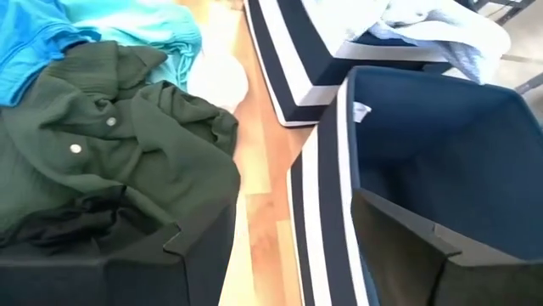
**To be horizontally centred in the wrist-camera photo, does the garment at (x=103, y=131) need to move right or left?**
right

**To back the gripper away from the cloth at (x=38, y=33) along the image's horizontal axis, should it move left or right?**
right

